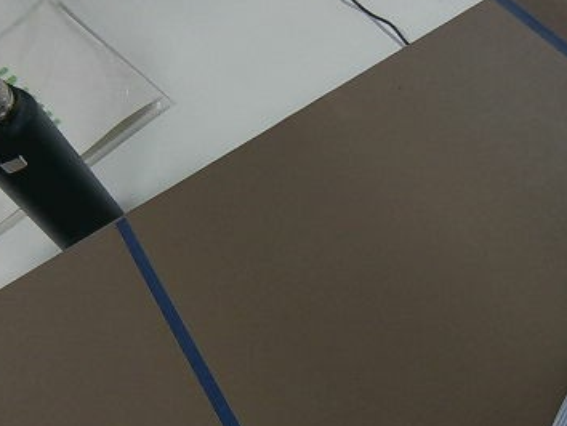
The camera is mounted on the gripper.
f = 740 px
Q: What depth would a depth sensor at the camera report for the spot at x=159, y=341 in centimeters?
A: 57.4cm
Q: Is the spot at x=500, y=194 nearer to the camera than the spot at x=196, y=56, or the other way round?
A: The spot at x=500, y=194
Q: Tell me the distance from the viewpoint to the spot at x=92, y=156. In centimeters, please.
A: 84.9cm
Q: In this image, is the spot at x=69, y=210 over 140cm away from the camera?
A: No
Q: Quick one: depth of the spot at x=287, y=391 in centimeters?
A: 52.3cm
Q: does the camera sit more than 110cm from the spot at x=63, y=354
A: No
